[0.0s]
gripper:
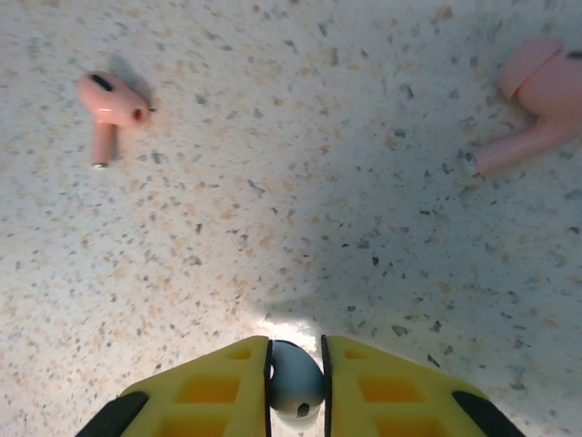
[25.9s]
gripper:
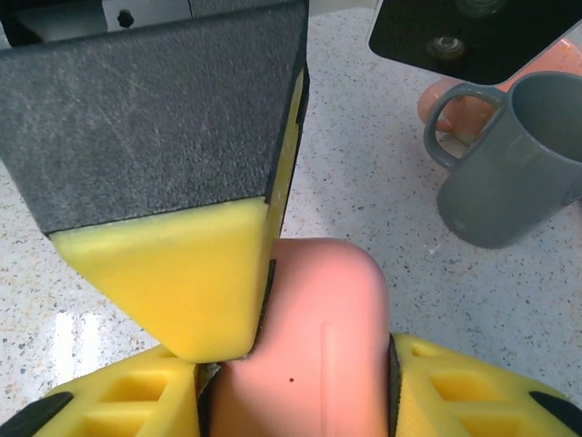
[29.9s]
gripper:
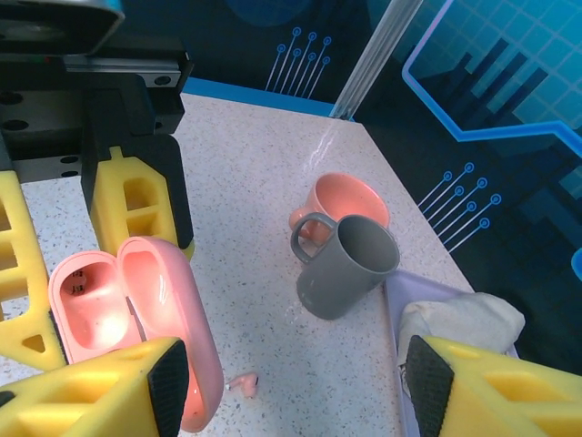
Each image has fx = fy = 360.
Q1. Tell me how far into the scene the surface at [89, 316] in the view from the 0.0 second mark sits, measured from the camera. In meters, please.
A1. 0.148 metres

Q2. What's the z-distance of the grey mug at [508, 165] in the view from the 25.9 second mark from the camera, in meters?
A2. 0.223 metres

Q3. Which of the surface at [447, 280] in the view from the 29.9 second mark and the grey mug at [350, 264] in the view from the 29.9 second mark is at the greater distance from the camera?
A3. the surface at [447, 280] in the view from the 29.9 second mark

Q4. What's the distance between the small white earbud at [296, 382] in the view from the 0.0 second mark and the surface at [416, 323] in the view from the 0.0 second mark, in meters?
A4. 0.038 metres

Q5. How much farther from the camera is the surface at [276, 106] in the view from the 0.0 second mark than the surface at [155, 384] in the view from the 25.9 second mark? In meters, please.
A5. 0.037 metres

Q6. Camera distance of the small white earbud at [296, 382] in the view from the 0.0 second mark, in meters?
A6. 0.082 metres

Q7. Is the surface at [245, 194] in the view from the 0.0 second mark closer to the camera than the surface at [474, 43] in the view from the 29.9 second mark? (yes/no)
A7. yes

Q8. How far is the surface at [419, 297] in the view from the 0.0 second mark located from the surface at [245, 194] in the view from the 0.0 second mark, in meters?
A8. 0.060 metres

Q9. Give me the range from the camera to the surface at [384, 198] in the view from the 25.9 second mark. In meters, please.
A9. 0.313 metres

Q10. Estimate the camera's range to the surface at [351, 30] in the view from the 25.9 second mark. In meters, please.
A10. 0.430 metres

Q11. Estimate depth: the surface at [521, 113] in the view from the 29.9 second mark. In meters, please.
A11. 0.545 metres

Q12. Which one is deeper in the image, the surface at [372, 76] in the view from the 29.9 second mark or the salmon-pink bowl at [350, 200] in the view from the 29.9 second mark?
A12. the surface at [372, 76] in the view from the 29.9 second mark

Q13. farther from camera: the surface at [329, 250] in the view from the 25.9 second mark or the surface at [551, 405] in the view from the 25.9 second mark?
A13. the surface at [329, 250] in the view from the 25.9 second mark

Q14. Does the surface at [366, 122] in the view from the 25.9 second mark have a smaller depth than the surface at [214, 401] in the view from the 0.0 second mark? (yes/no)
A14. no

